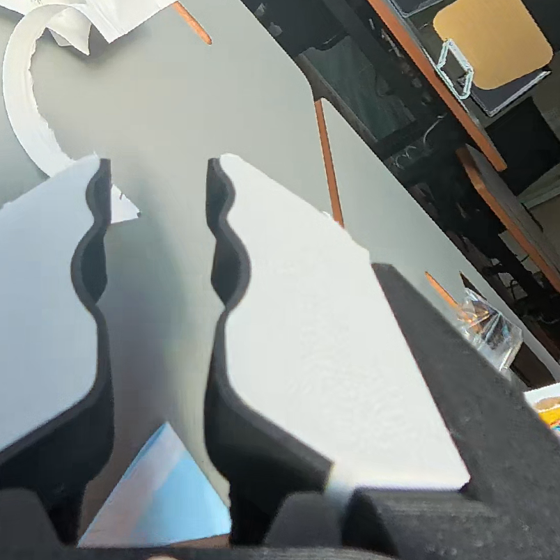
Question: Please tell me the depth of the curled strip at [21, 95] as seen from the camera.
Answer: 19.9 cm

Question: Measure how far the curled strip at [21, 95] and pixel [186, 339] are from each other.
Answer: 11.9 cm

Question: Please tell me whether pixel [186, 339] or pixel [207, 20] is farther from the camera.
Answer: Pixel [207, 20]

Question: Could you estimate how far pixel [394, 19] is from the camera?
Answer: 169.3 cm

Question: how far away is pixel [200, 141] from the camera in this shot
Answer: 32.2 cm

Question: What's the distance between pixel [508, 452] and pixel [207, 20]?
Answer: 44.0 cm

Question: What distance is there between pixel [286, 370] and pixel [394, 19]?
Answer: 182.9 cm

